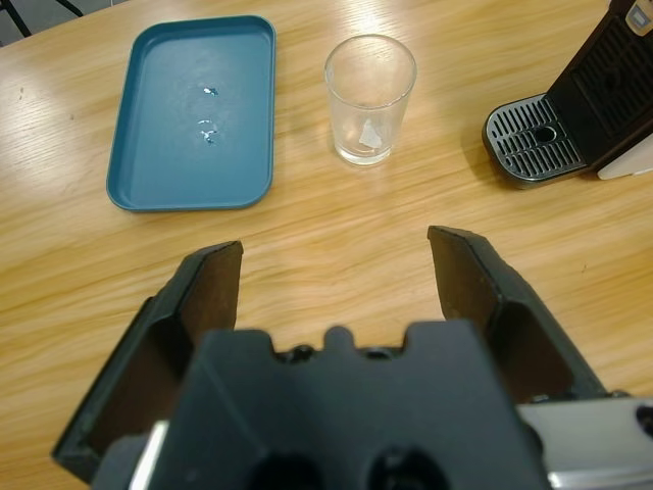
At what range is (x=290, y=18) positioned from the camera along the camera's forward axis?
35.9 cm

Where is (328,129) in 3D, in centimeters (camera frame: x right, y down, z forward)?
(-0.5, -14.4, 32.2)

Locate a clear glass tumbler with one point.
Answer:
[370, 99]

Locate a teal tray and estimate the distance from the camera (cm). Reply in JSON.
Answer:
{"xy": [194, 112], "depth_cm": 33.2}

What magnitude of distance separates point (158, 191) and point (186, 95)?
117 millimetres

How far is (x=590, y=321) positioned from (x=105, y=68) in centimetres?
57.9

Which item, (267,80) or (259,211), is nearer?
(259,211)

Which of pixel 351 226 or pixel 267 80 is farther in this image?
pixel 267 80

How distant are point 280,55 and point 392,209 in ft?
0.741

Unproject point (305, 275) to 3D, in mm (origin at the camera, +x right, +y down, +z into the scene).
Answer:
(-26, 10, 287)

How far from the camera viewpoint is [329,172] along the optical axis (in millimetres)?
311

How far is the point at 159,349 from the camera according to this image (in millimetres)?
73

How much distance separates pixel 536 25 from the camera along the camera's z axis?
0.341 metres

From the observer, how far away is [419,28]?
1.137 ft

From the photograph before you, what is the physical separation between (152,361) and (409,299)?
0.771ft

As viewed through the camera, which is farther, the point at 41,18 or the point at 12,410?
the point at 41,18

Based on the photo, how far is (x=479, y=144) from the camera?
1.015 feet

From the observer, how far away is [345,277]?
28.5 cm

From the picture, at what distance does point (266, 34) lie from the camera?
0.349 metres
